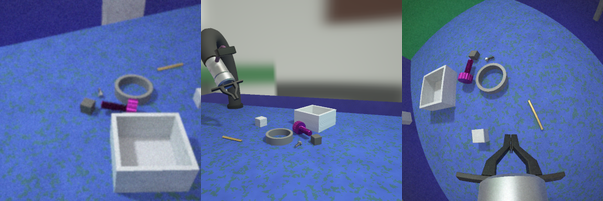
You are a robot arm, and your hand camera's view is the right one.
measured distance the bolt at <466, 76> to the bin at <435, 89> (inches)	7.5
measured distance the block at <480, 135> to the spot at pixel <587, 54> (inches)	17.2
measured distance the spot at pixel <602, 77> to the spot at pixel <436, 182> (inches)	79.5
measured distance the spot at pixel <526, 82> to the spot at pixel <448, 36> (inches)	19.9
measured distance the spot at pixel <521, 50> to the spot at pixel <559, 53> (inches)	5.0
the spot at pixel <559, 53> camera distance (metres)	0.293
